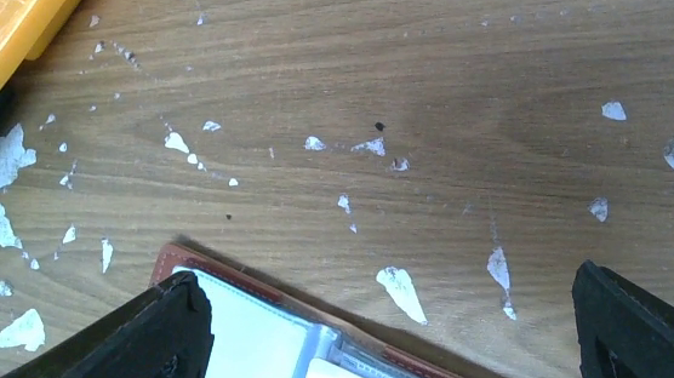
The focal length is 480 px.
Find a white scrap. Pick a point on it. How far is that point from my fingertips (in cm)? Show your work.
Where the fingertips would meet: pixel (392, 297), depth ≈ 9.6 cm
White scrap: pixel (397, 282), depth ≈ 16.3 cm
Ahead = object depth - fingertip depth = 16.3 - 9.6 = 6.7 cm
Right of the fingertips ≈ 0.2 cm
Down from the fingertips ≈ 1.8 cm
Distance = √(ahead² + right² + down²) = √(6.7² + 0.2² + 1.8²) = 6.9 cm
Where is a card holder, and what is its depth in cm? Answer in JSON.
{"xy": [281, 349], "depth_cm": 16.3}
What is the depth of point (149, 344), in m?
0.07
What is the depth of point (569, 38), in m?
0.16
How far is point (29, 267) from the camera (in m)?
0.22
